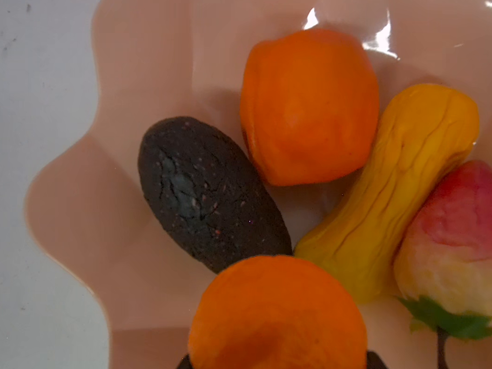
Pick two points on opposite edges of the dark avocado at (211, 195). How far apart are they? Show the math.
Actual size: about 4.9 cm
Opposite edges: (161, 224), (256, 170)
Apparent size = sqrt((256 - 161)^2 + (224 - 170)^2) = 109 px
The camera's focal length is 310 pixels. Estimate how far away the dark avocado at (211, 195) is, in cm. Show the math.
Distance from the camera = focal length * actual size / apparent size = 310 * 4.9 / 109 = 13.9 cm
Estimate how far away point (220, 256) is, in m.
0.14
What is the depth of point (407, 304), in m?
0.14
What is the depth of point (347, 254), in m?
0.14
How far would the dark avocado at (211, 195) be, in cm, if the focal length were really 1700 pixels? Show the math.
Distance from the camera = focal length * actual size / apparent size = 1700 * 4.9 / 109 = 76.4 cm
